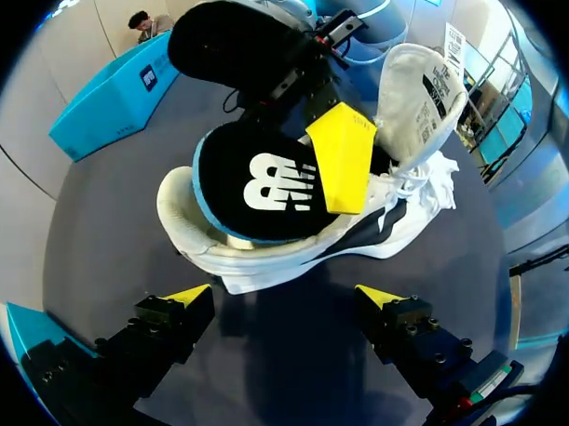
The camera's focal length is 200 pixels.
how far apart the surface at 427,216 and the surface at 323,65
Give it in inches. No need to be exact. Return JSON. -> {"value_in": 6}
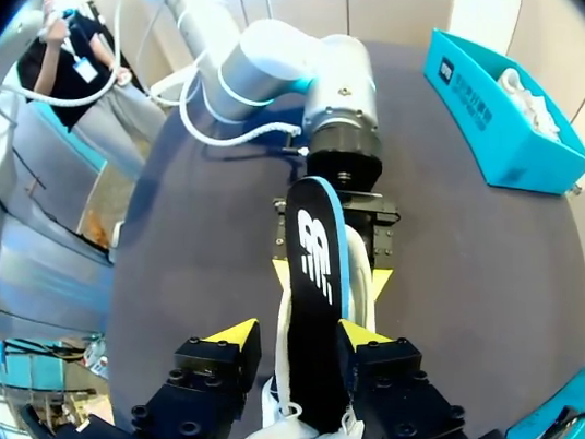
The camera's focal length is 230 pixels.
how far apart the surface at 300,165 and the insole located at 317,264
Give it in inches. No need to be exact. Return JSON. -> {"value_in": 9}
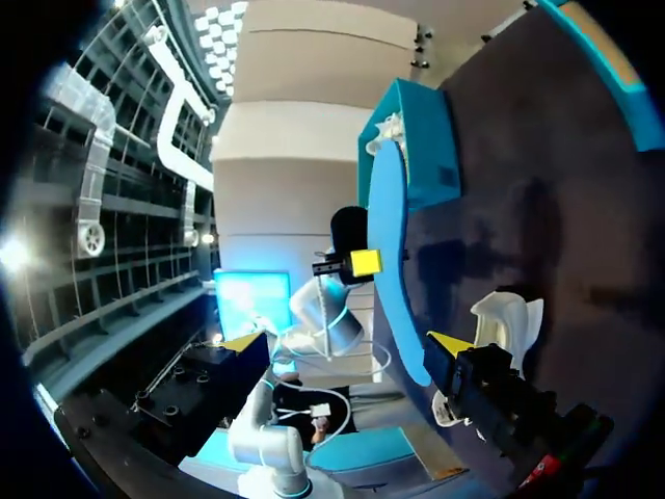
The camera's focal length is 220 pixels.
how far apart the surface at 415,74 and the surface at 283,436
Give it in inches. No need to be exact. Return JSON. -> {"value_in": 114}
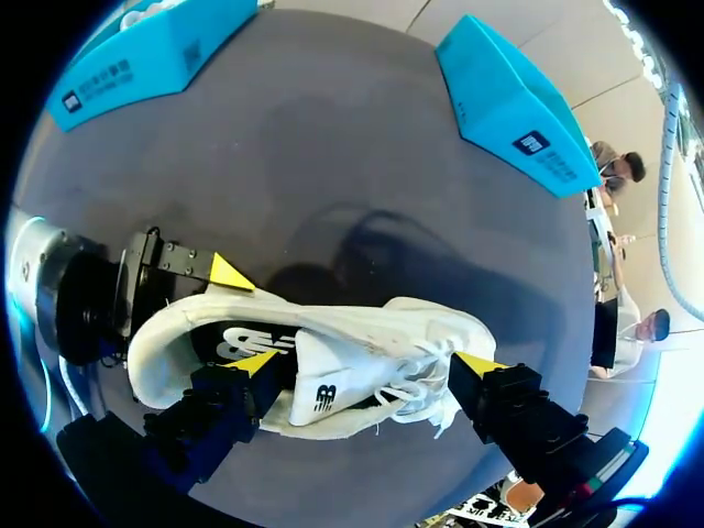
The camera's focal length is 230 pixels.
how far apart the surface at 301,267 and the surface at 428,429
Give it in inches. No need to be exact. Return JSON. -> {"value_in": 9}
